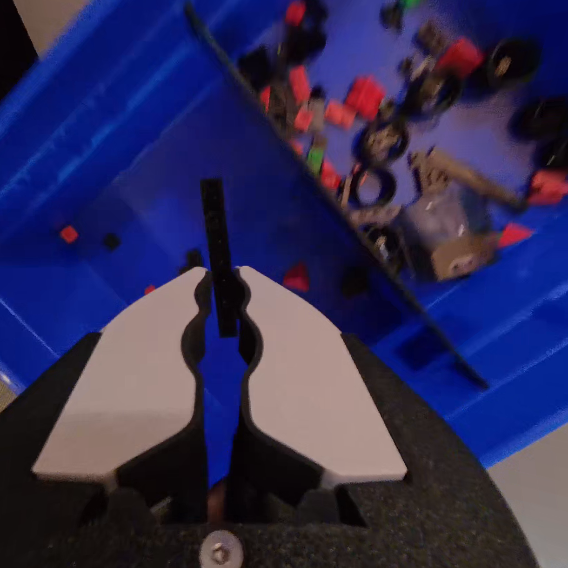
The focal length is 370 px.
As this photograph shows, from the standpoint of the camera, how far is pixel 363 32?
0.696ft

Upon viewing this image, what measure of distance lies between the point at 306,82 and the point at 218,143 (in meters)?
0.06

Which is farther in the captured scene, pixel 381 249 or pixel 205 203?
pixel 381 249

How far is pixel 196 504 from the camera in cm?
17.0

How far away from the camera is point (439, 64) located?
213mm

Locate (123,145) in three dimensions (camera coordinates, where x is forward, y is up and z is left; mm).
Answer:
(187, 72, 85)

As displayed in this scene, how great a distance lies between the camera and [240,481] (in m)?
0.17

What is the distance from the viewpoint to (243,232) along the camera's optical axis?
22.8cm

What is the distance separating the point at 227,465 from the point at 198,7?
0.21 meters

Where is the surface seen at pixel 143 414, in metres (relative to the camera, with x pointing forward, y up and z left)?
(0.069, -0.026, 0.028)

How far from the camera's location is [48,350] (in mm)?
154

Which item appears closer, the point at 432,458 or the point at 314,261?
the point at 432,458

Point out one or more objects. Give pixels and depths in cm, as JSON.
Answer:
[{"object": "long thin black strip", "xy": [216, 232], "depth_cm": 13.3}, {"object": "blue bin", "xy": [71, 150], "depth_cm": 15.3}, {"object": "black divider", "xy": [335, 205], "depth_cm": 15.9}]

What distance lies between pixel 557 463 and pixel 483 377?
158mm

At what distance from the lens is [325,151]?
0.22 metres

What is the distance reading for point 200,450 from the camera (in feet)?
0.24

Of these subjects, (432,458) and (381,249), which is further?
(381,249)

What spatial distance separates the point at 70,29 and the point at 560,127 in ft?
0.77
